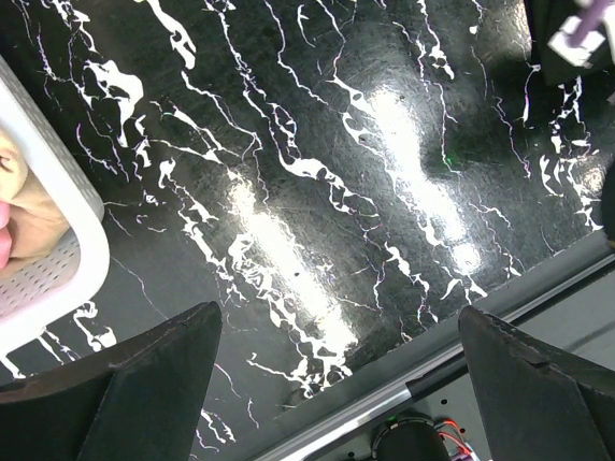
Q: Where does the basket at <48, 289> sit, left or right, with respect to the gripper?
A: Left.
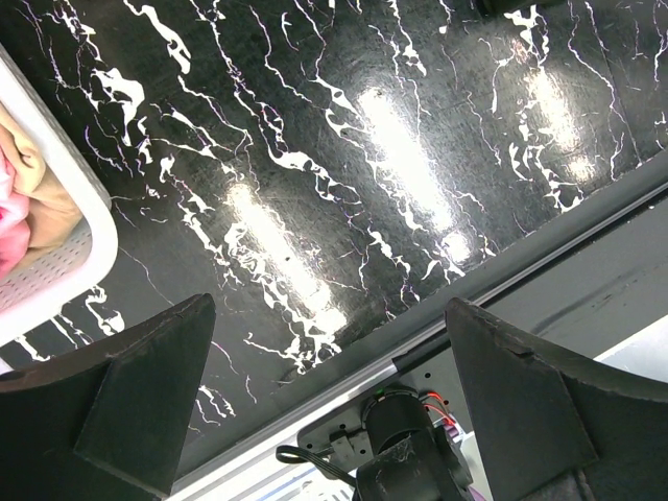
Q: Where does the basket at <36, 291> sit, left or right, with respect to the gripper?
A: Left.
